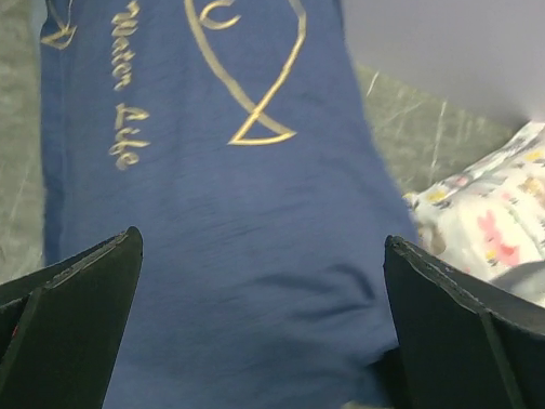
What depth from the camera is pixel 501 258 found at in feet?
1.78

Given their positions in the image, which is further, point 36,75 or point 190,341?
point 36,75

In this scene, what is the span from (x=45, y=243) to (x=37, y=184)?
0.227ft

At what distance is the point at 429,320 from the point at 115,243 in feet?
0.30

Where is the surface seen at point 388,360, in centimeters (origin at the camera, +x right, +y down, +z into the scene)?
(8.8, 11.8, 32.0)

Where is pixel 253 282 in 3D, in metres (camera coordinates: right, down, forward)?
(-0.013, 0.053, 0.289)

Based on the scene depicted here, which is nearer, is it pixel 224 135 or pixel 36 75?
pixel 224 135

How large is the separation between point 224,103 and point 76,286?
9.64 inches

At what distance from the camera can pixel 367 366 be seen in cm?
31.5

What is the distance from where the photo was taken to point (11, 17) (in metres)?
0.49

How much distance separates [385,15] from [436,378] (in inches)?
24.83

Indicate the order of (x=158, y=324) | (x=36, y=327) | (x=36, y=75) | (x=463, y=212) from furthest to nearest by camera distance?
(x=463, y=212) > (x=36, y=75) > (x=158, y=324) > (x=36, y=327)

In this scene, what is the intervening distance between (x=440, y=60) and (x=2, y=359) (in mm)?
745

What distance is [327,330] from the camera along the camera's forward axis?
0.989 feet

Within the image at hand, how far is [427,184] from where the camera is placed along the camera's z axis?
0.67 meters

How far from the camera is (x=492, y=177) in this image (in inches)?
24.03

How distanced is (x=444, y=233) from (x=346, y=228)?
0.28 m

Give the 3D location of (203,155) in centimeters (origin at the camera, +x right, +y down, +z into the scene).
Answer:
(-4.9, -3.5, 30.4)

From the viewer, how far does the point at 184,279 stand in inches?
10.88

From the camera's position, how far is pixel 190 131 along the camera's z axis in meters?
0.31

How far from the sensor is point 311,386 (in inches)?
11.78

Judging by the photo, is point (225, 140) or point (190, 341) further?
point (225, 140)

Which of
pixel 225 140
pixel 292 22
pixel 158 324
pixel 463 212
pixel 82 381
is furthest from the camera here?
pixel 463 212
